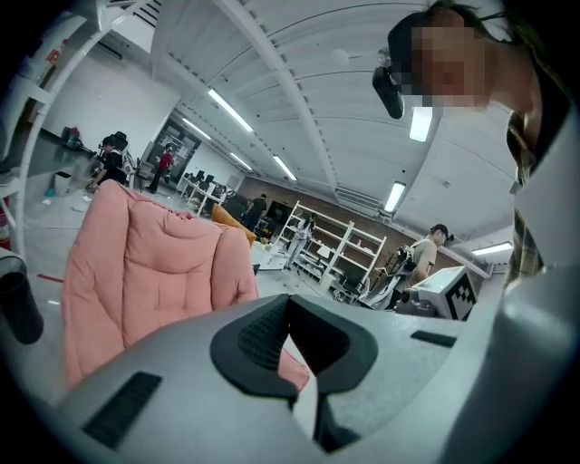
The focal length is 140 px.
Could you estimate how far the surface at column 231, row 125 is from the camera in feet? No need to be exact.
Around 10 ft
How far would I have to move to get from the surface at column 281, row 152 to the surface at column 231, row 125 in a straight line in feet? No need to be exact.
Around 5 ft
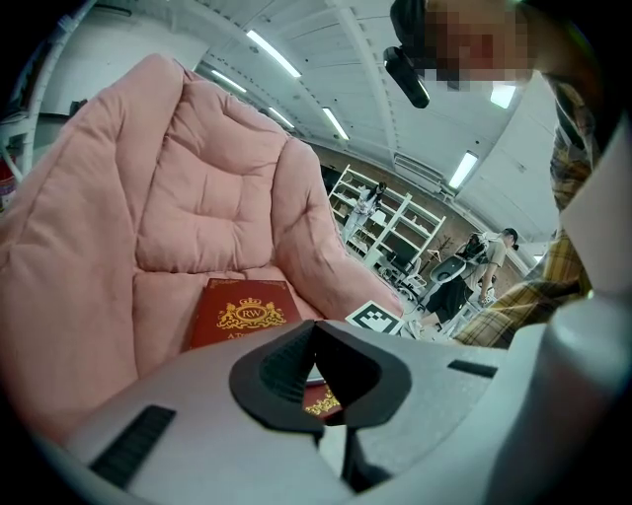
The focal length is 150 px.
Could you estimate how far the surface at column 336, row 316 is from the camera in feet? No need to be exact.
Around 1 ft
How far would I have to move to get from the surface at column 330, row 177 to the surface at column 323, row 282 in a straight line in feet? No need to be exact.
Around 15 ft
